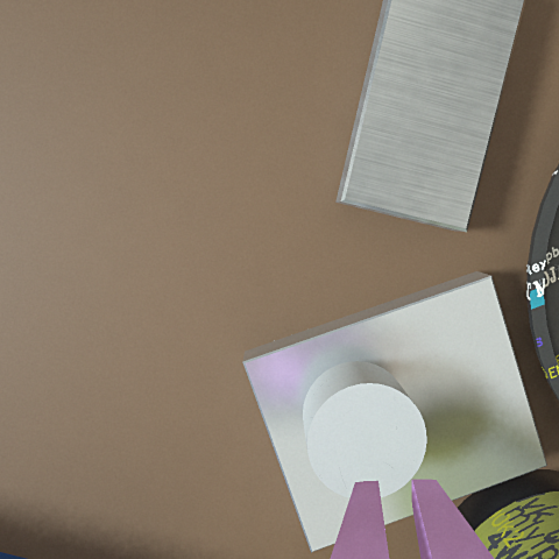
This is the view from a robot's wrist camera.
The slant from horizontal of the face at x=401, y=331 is 0°.
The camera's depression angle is 84°.
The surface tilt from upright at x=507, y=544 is 0°.
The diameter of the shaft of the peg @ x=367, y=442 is 28 mm.
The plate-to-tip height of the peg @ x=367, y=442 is 21 mm.
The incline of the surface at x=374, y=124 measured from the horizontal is 0°.
